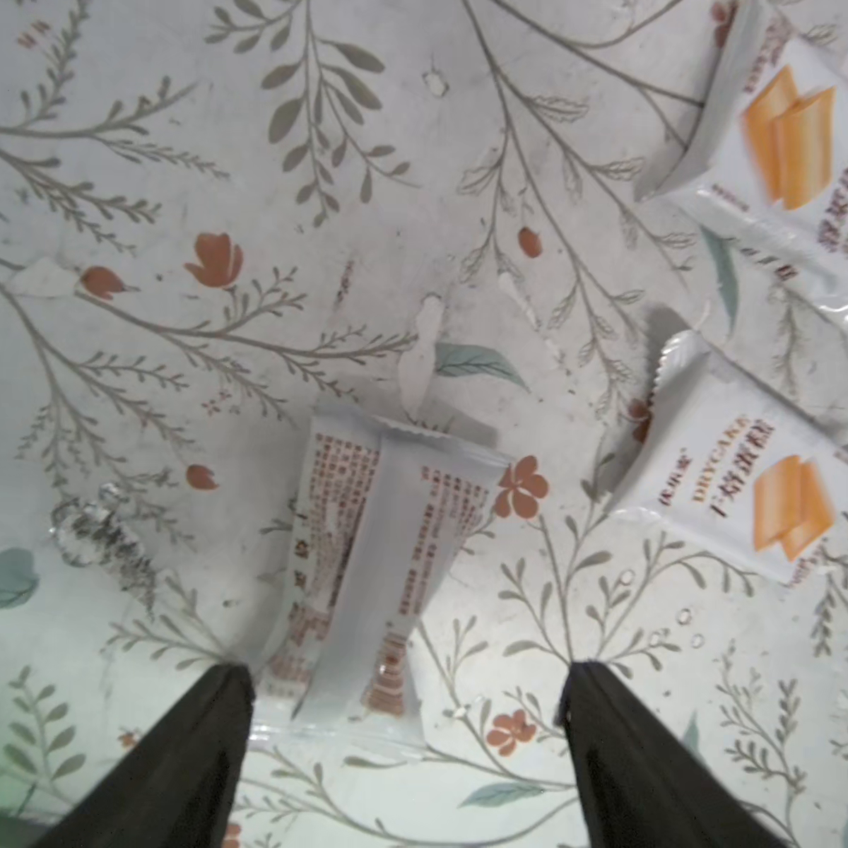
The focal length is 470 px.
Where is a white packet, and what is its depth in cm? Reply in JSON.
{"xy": [742, 475], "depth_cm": 13.6}
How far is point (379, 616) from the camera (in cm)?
11.3
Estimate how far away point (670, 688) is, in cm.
16.1
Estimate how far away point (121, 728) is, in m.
0.123
